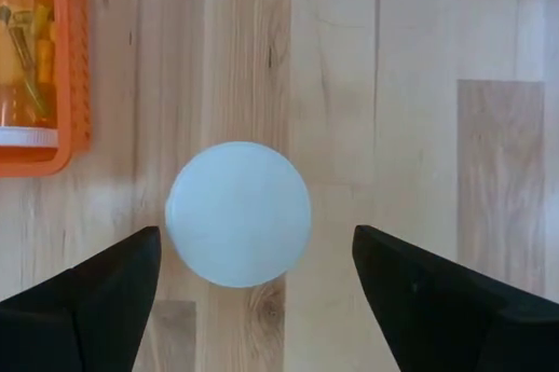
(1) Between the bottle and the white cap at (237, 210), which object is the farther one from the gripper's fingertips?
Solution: bottle
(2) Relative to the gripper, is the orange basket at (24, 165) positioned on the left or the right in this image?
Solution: left
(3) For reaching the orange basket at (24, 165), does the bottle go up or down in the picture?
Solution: down
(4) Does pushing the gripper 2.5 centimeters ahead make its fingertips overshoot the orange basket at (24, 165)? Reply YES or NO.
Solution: YES
